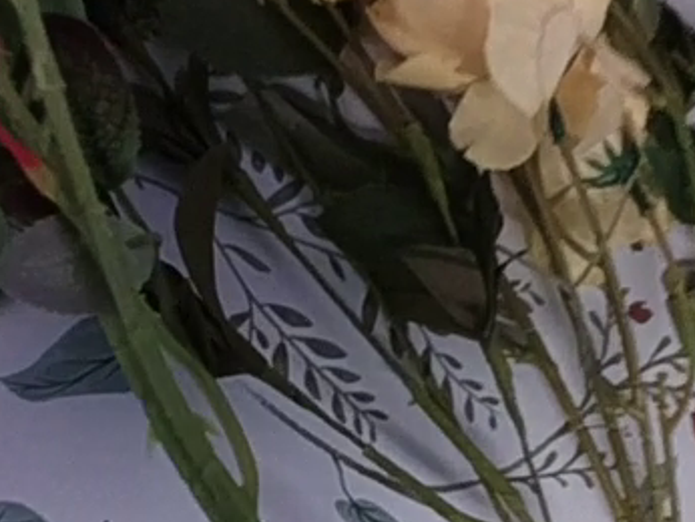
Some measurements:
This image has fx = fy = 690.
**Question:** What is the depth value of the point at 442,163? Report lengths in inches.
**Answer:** It's 6.0 inches away.

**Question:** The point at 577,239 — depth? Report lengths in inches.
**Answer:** Its depth is about 6.6 inches.

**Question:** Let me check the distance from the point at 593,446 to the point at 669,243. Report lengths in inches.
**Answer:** Approximately 2.4 inches.

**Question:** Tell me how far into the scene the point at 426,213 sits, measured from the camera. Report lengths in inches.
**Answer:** Looks like 5.8 inches.

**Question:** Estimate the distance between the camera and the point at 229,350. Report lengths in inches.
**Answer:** Around 5.8 inches.

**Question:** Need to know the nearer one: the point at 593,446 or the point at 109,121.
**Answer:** The nearer one is the point at 109,121.

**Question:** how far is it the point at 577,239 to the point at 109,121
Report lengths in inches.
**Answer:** Approximately 4.5 inches.

